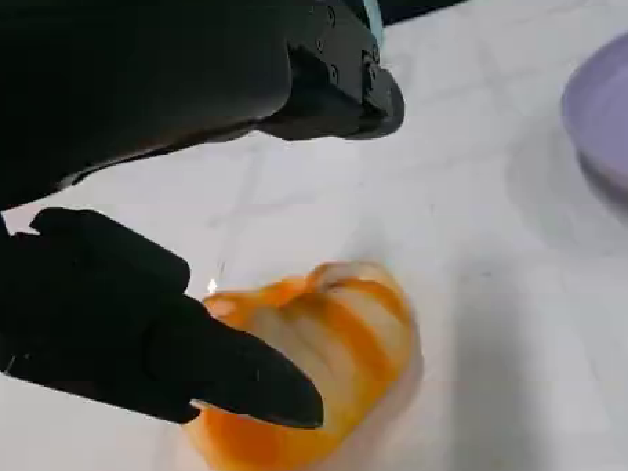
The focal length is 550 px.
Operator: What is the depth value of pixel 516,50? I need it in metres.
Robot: 0.411 m
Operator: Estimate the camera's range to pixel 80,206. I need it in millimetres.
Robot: 476 mm
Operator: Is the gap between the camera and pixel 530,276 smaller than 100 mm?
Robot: Nope
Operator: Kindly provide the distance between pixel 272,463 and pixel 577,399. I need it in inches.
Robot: 4.3 in
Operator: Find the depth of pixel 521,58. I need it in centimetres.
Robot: 39.8 cm
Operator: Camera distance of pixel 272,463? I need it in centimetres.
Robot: 19.3 cm
